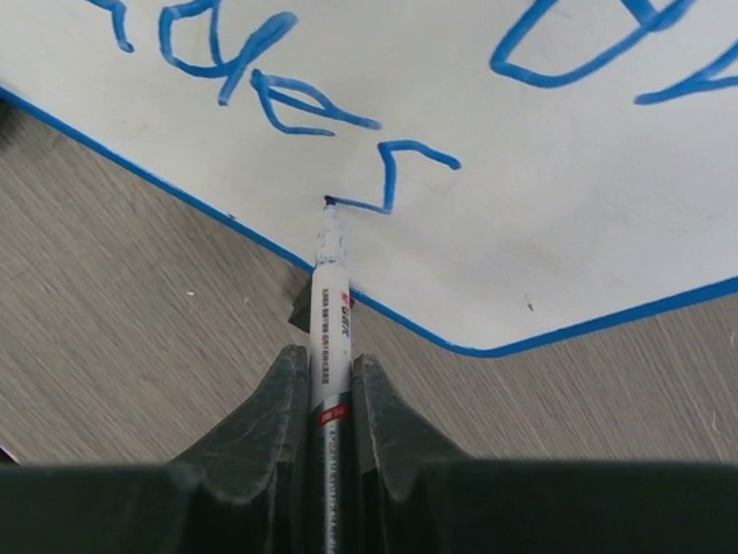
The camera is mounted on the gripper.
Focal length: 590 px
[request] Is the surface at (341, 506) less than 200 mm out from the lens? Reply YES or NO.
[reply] YES.
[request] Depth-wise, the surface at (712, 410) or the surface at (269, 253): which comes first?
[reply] The surface at (269, 253).
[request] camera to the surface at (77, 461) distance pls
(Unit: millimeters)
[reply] About 256 mm.
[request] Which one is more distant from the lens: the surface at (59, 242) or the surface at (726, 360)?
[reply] The surface at (726, 360).
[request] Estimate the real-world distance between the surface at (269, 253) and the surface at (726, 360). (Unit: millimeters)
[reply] About 253 mm.
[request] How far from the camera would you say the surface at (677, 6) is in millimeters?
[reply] About 107 mm.
